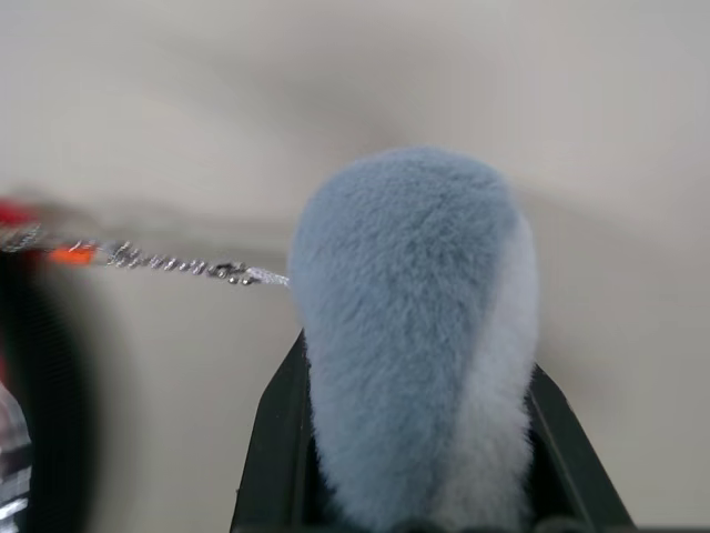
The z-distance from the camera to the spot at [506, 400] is 2.4 in.
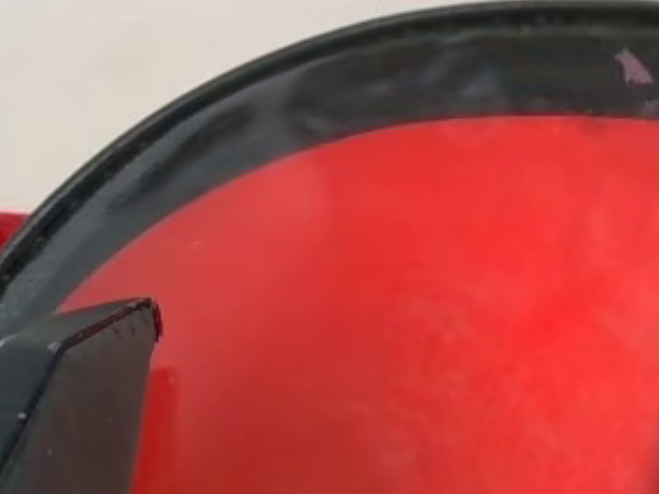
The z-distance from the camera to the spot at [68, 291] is 4.8 in.
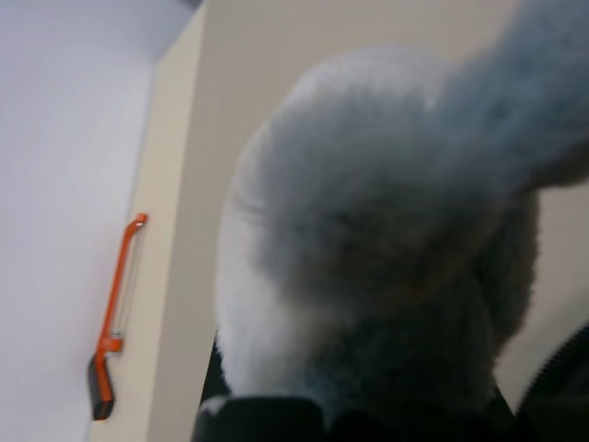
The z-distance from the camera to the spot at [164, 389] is 13.7 in.
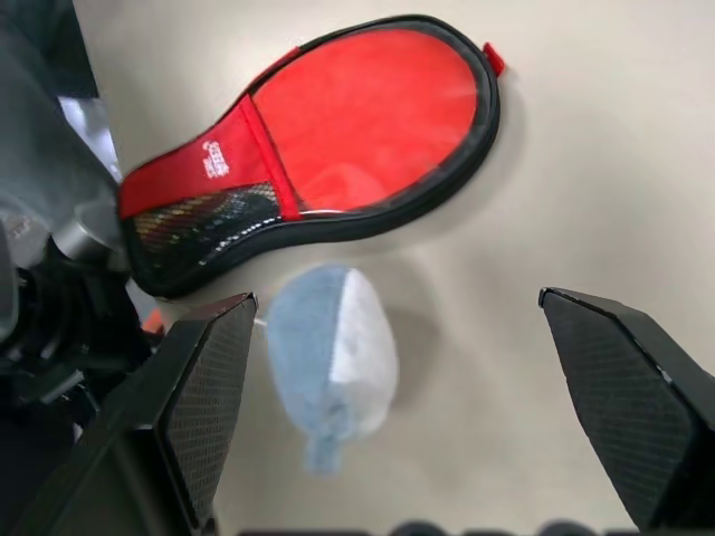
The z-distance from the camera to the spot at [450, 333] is 9.4 in.
